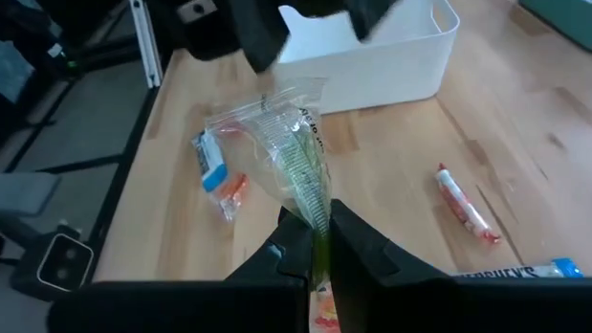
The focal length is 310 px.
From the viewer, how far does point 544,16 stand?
38.8 cm

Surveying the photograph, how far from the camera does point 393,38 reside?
41.1cm

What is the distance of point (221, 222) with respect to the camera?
0.302 meters

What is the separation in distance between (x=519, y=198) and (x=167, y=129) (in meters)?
0.398

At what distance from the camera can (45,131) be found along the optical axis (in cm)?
219.5

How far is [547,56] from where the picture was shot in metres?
0.352

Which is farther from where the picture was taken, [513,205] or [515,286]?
[513,205]

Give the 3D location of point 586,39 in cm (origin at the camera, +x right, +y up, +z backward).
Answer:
(31.8, 13.8, -33.8)

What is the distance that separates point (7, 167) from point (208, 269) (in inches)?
98.42

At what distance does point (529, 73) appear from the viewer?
342 millimetres

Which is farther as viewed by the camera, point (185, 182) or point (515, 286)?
point (185, 182)

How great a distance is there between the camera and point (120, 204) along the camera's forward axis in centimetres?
34.6

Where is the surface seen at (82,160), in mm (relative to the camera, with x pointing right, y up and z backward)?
(-1295, 38, -1866)

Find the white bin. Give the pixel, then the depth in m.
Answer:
(373, 60), 0.303 m

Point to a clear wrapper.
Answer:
(297, 158)

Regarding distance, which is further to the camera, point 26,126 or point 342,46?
point 26,126

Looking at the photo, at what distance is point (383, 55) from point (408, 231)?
165mm

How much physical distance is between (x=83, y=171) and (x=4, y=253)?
1.140m

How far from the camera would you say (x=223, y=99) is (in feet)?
1.427
